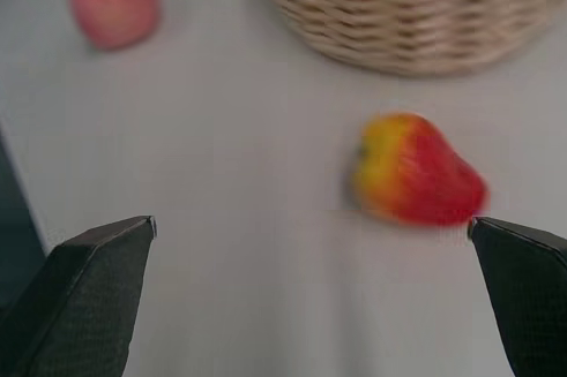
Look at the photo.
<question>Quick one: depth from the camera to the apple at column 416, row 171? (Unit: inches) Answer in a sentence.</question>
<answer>The apple at column 416, row 171 is at a depth of 7.7 inches.</answer>
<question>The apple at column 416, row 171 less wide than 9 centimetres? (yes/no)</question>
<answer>Yes.</answer>
